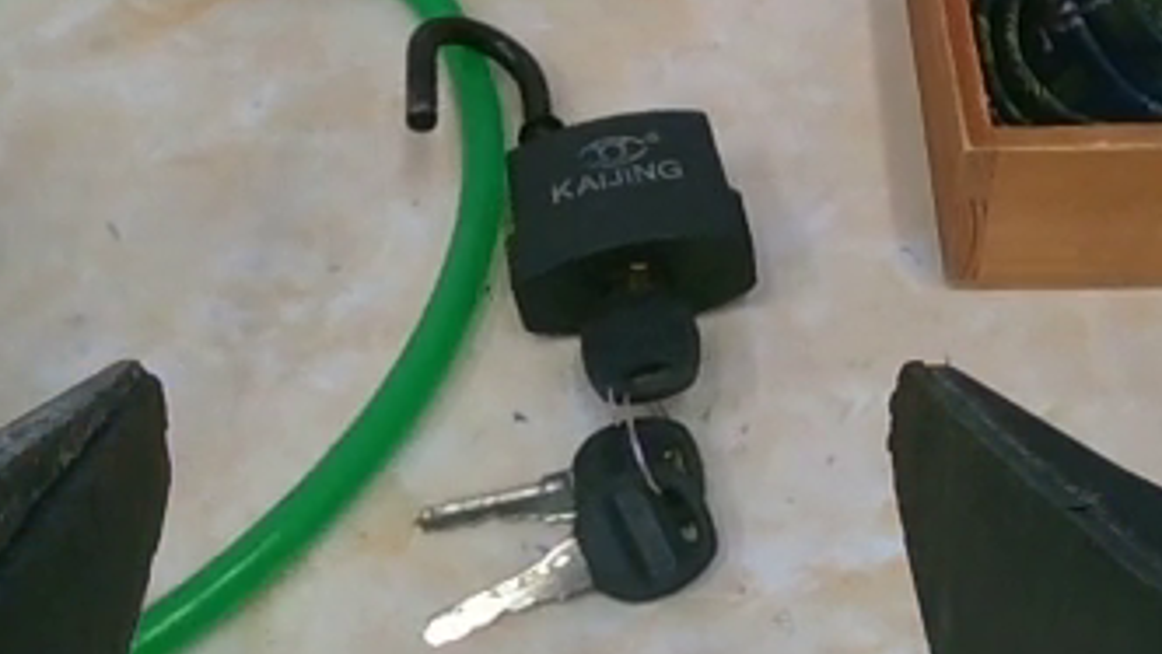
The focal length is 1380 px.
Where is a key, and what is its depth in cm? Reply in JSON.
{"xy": [645, 347], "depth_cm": 30.3}
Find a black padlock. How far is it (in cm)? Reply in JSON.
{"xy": [628, 218], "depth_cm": 31.7}
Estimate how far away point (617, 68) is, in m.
0.393
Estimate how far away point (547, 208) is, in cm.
32.6
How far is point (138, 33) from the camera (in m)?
0.430
